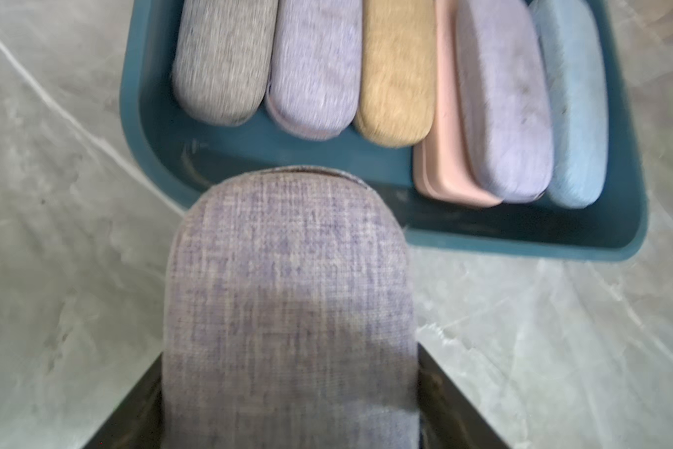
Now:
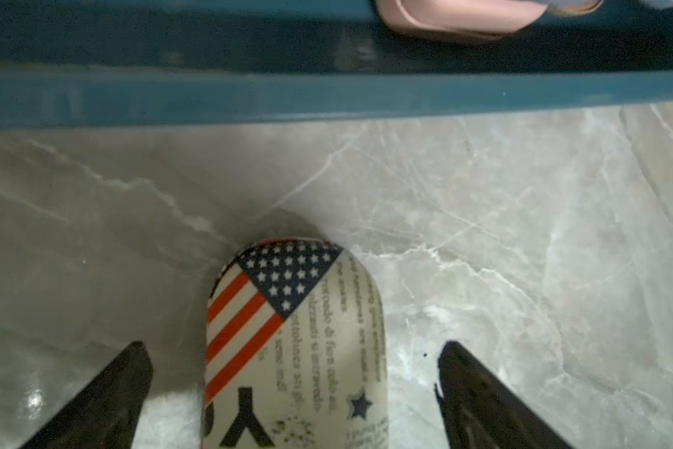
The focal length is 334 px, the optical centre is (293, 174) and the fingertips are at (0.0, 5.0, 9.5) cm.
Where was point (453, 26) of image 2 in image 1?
[454, 200]
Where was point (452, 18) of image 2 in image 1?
[454, 195]
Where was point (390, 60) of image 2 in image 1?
[419, 208]
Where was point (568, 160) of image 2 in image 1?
[528, 287]
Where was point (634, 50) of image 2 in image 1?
[558, 227]
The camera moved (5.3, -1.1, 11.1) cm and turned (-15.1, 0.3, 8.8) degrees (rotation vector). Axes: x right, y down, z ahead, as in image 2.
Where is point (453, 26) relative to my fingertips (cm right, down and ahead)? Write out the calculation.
Match in image 1: (454, 200)
Lens distortion: small, but non-square pixels can throw off triangulation
Estimated depth ≈ 13.2 cm
Right of the camera ≈ 6.3 cm
Down from the camera ≈ -5.5 cm
From the fingertips = (right, down, depth) − fingertips = (6.3, -5.5, 13.2) − (0.0, 5.0, 9.5) = (6.3, -10.5, 3.7) cm
Between the fingers? no
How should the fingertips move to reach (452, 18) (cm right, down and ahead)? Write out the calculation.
Match in image 1: (454, 195)
Lens distortion: small, but non-square pixels can throw off triangulation
Estimated depth ≈ 12.6 cm
Right of the camera ≈ 6.0 cm
Down from the camera ≈ -5.5 cm
From the fingertips = (right, down, depth) − fingertips = (6.0, -5.5, 12.6) − (0.0, 5.0, 9.5) = (6.0, -10.5, 3.1) cm
Between the fingers? no
